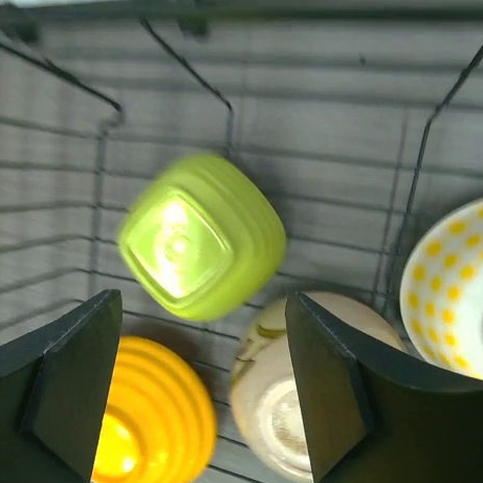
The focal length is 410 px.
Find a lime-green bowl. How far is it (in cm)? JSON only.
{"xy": [203, 240], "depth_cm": 23.6}
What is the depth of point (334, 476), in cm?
9.2
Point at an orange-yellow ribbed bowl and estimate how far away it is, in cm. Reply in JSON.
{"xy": [157, 440], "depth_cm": 27.5}
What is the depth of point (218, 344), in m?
0.32
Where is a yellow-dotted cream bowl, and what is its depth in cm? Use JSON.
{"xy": [471, 287], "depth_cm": 19.8}
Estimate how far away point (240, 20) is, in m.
0.28
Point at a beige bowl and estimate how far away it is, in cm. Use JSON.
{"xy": [264, 397], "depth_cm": 22.3}
